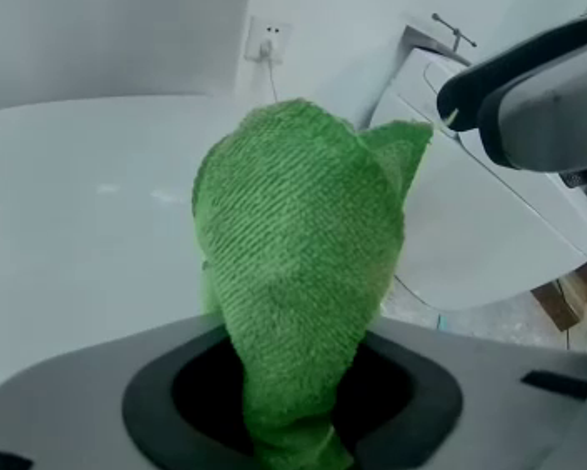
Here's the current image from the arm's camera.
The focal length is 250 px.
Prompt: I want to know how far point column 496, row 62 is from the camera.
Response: ~7.7 centimeters.

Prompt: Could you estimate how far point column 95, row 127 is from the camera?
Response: ~14.5 centimeters.

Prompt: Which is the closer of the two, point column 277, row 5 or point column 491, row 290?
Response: Point column 277, row 5.

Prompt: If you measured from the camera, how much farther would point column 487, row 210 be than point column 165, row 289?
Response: ~30.7 centimeters.

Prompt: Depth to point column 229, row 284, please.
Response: ~6.4 centimeters.

